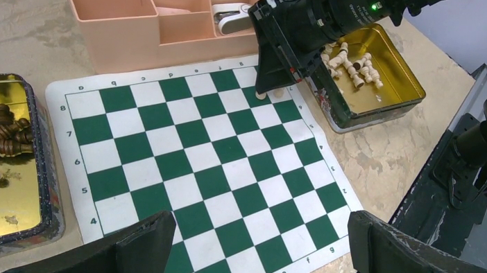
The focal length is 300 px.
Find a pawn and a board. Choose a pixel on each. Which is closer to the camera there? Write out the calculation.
Pawn: at (3, 119), depth ≈ 31.5 cm
Board: at (175, 145), depth ≈ 37.8 cm
Depths: 31.5 < 37.8
Closer: pawn
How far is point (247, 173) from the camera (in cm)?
39.4
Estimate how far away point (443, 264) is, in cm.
8.1
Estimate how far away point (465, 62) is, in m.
0.71
